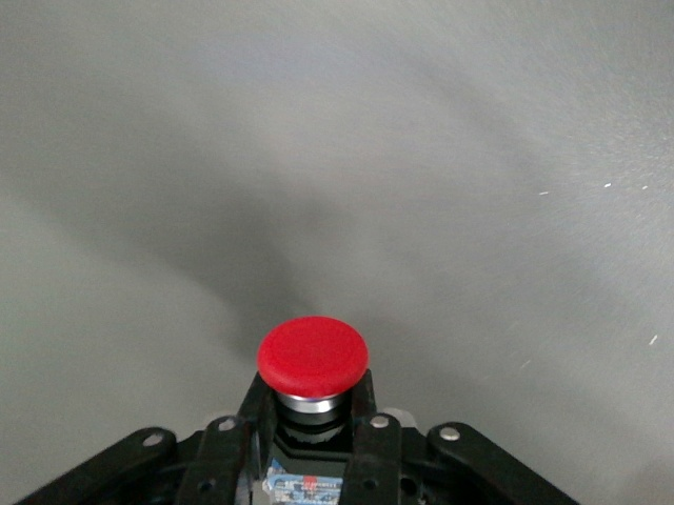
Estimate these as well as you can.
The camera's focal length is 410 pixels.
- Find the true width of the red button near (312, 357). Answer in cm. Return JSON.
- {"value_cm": 3.8}
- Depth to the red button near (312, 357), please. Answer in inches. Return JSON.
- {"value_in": 5.4}
